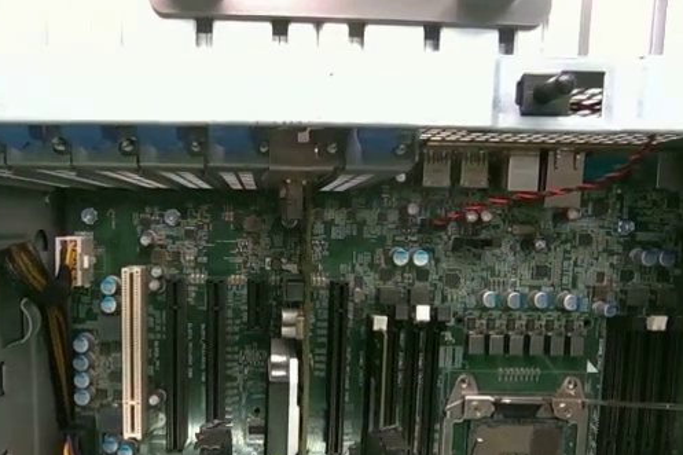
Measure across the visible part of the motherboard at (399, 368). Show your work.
Physical size ≈ 31.0 cm
Edges: (76, 403), (679, 338)
Size in the image = √((679 - 76)² + (403 - 338)²) = 606 px
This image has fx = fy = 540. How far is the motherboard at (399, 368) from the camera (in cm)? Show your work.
Depth = focal length × physical size / size in the image = 540 × 31.0 / 606 = 27.6 cm
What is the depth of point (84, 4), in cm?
27.9
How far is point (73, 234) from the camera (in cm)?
27.2
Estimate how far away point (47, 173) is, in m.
0.183
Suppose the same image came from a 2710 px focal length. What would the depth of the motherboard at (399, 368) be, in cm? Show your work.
Depth = focal length × physical size / size in the image = 2710 × 31.0 / 606 = 138.6 cm
